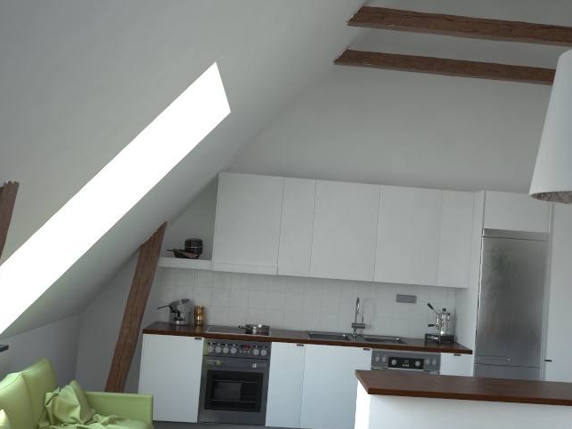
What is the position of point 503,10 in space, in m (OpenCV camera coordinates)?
(2.22, -2.09, 7.89)

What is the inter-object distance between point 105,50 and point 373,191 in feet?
16.2

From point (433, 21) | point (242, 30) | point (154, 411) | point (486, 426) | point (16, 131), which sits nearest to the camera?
point (16, 131)

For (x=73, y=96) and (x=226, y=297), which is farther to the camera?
(x=226, y=297)

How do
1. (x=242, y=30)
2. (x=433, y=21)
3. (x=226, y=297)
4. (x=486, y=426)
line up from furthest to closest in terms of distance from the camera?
(x=226, y=297) > (x=433, y=21) > (x=486, y=426) > (x=242, y=30)

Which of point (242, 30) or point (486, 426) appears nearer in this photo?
point (242, 30)

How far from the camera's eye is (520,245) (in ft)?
23.0

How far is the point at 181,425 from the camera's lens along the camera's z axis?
697 cm

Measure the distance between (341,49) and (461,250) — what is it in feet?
7.14

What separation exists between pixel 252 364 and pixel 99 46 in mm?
4742

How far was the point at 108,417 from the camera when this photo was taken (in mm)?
5307

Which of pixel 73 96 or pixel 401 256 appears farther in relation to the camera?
pixel 401 256

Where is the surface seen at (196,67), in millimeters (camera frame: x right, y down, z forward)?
(-413, -682, 3692)

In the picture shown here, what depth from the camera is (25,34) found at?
208 centimetres

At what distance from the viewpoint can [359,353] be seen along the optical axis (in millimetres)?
6972

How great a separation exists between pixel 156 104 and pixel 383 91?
14.8 ft

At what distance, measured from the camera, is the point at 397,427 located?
15.4 feet

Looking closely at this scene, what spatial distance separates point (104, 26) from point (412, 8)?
5936mm

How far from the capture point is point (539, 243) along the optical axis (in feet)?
23.0

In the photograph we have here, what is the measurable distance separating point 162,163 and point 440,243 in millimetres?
3105

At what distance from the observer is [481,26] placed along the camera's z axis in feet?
19.9

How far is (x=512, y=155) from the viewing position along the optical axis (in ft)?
25.7

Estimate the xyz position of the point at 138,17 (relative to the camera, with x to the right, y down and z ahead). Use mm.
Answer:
(-480, -643, 2598)
